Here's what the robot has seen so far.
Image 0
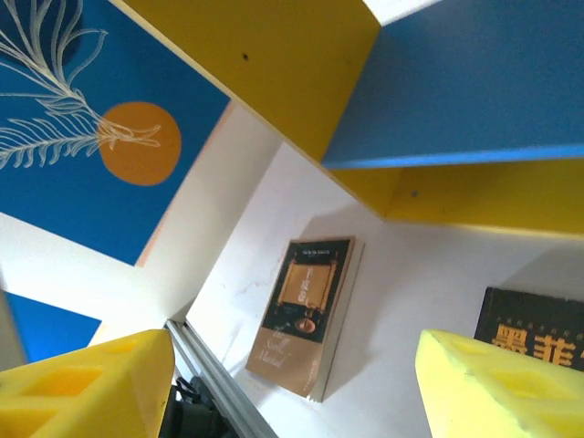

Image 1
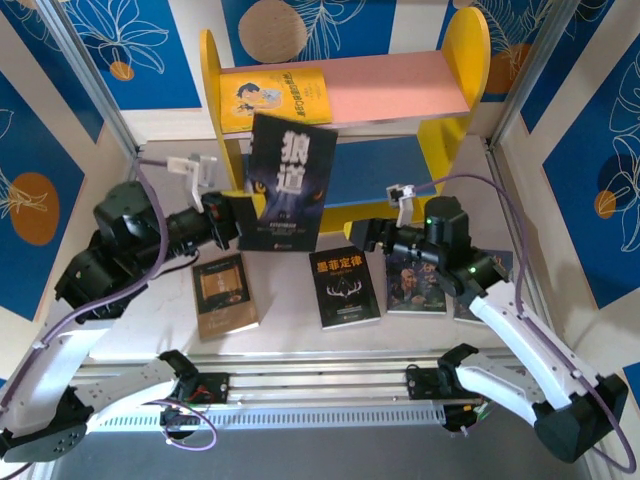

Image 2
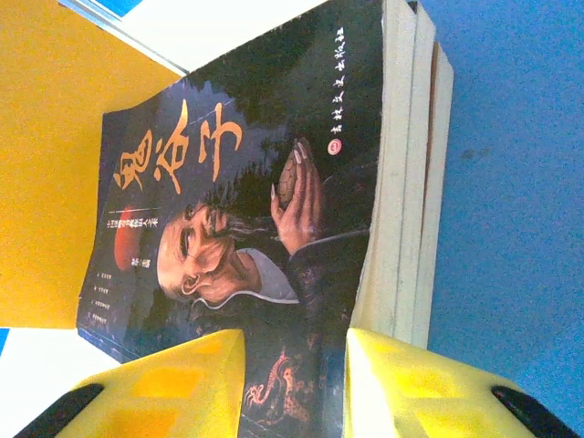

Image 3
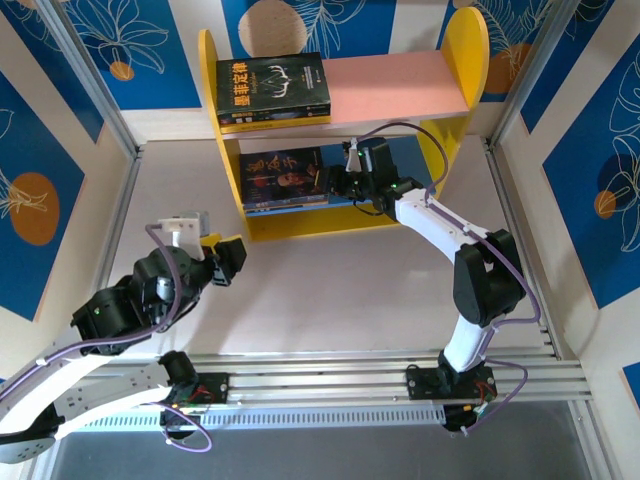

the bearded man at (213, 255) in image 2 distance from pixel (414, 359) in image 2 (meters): 0.084
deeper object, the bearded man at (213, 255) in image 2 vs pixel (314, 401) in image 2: bearded man at (213, 255) in image 2
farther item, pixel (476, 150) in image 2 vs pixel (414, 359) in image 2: pixel (476, 150) in image 2
